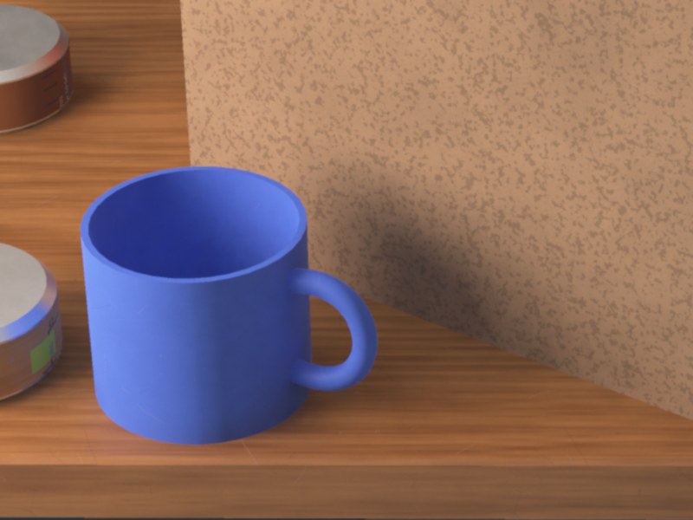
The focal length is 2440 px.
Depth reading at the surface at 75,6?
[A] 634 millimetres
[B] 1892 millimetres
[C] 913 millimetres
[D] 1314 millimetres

[D] 1314 millimetres

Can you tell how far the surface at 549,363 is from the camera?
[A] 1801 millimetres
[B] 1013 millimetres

[B] 1013 millimetres

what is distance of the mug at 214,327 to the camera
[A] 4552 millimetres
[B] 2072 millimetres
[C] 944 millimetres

[C] 944 millimetres

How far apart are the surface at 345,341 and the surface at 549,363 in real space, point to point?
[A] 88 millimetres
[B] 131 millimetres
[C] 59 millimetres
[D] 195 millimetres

[A] 88 millimetres

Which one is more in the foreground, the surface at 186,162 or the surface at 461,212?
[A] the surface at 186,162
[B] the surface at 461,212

[B] the surface at 461,212

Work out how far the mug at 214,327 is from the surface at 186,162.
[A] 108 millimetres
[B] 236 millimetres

[B] 236 millimetres

